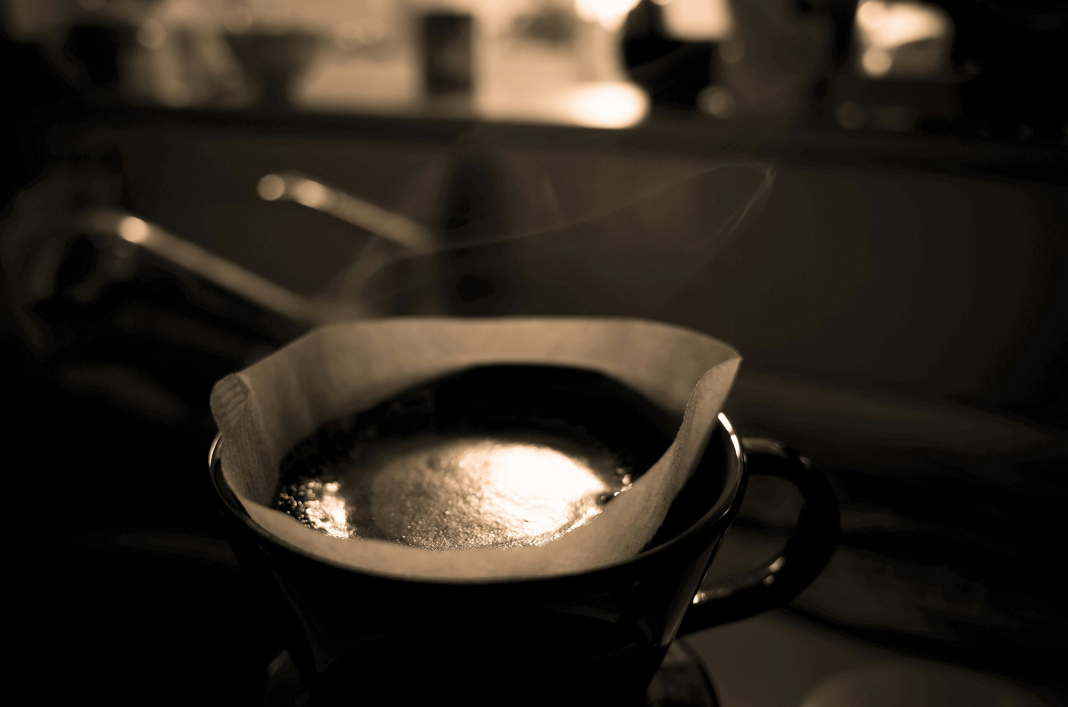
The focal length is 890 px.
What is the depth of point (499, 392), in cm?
27.3
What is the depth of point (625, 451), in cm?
24.7
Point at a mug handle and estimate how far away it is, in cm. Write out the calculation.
Position in the image: (791, 557)
Edges: (727, 623), (815, 469)
Size in pixels = sqrt((815 - 727)**2 + (623 - 469)**2) = 177 px
True size ~ 4.0 cm
Depth = focal length * true size / size in pixels = 890 * 4.0 / 177 = 20.1 cm
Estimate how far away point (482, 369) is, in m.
0.274
